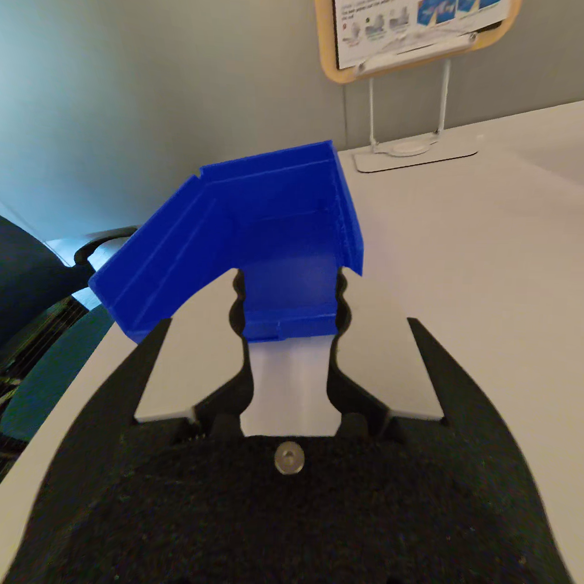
From the camera, how far is the point at (565, 371)?
A. 288 millimeters
B. 174 millimeters
B.
I'd like the distance from the camera to the point at (95, 12).
A. 123 millimeters
B. 245 millimeters
C. 488 millimeters
C.
What's the range from the camera to the point at (334, 271)?
A. 156 millimeters
B. 299 millimeters
B.
Which object, the point at (94, 280) or the point at (289, 256), has more distance to the camera?
A. the point at (94, 280)
B. the point at (289, 256)
B.
Tell me how far into the scene the point at (291, 355) sits, measured from the camera.
A. 355 millimeters
B. 228 millimeters
B.
Say how far the point at (291, 355) is from the point at (289, 256).
A. 76 millimeters
B. 156 millimeters
C. 18 millimeters
D. 37 millimeters
B.
